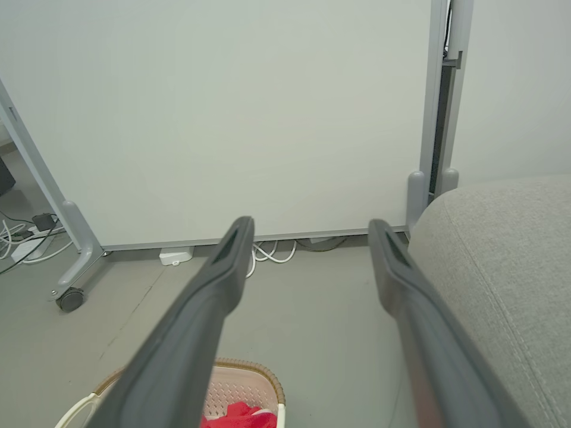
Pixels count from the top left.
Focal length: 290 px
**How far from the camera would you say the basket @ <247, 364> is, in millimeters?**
Around 426 mm

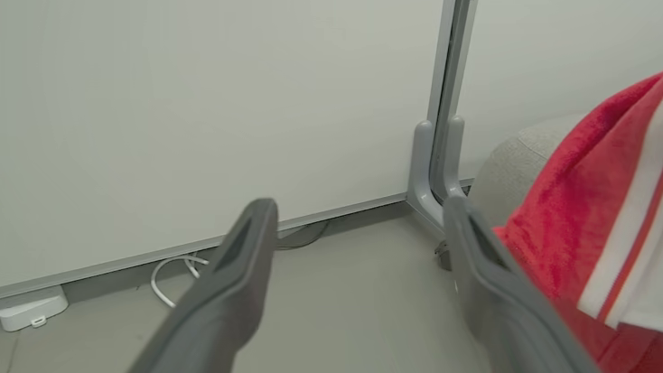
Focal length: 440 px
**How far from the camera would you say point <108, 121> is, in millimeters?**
Around 629 mm

